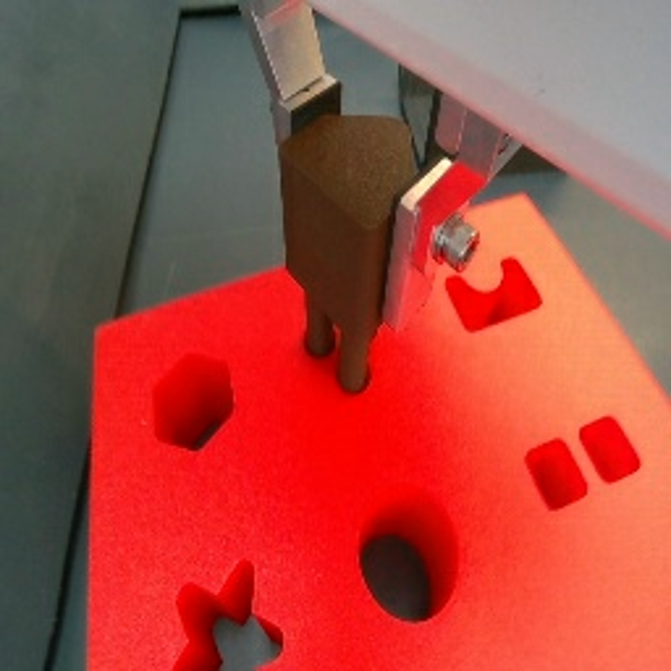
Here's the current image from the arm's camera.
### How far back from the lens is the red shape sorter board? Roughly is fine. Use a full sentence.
The distance from the camera to the red shape sorter board is 0.16 meters.

